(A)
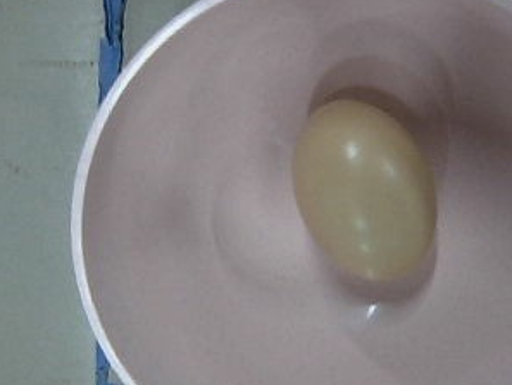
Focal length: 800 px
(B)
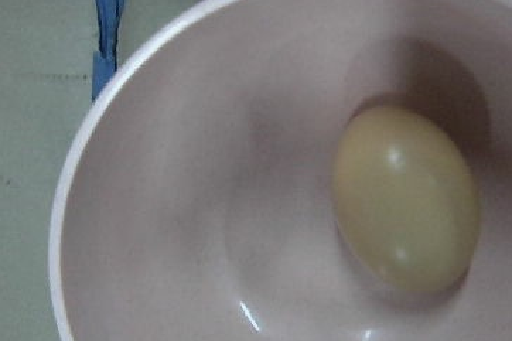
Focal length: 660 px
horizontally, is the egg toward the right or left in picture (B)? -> right
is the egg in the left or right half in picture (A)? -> right
